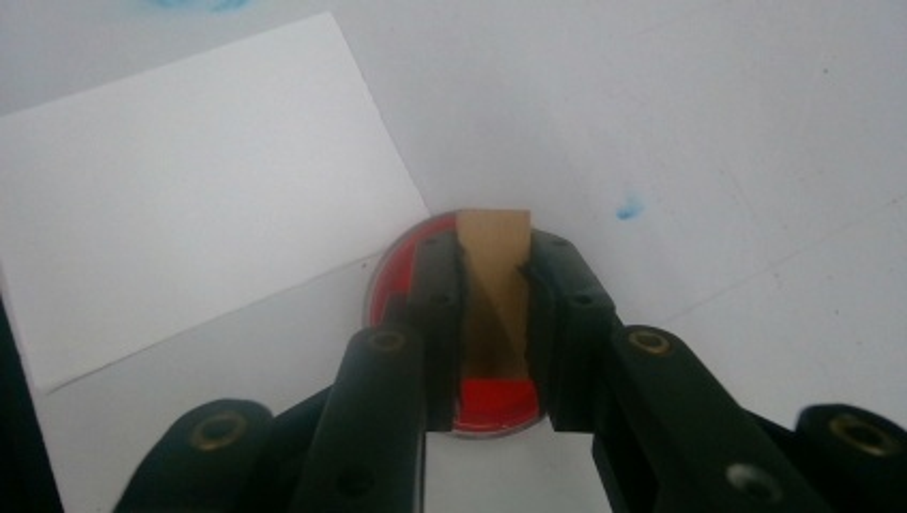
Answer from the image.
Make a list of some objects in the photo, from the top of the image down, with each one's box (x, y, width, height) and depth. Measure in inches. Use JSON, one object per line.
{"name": "white paper sheet", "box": [0, 15, 426, 374], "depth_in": 6.7}
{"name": "red round dish", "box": [366, 214, 173, 222], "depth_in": 6.1}

